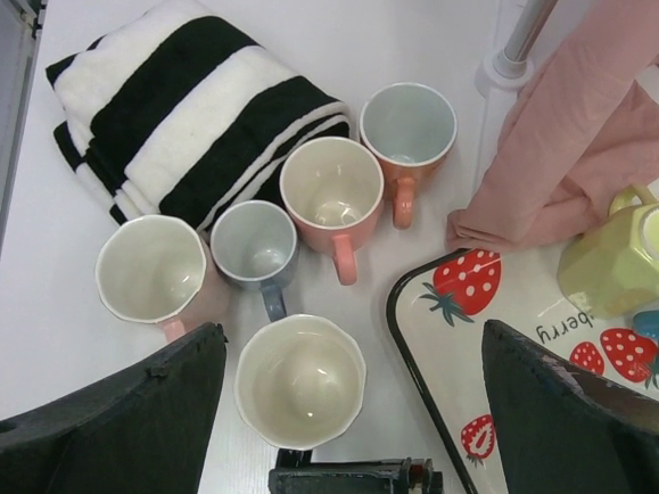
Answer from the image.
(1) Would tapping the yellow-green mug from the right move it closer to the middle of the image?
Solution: yes
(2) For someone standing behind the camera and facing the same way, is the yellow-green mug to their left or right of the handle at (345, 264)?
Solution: right
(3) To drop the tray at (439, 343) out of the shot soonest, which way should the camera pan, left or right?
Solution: left
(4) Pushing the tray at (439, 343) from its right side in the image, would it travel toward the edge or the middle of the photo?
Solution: the middle
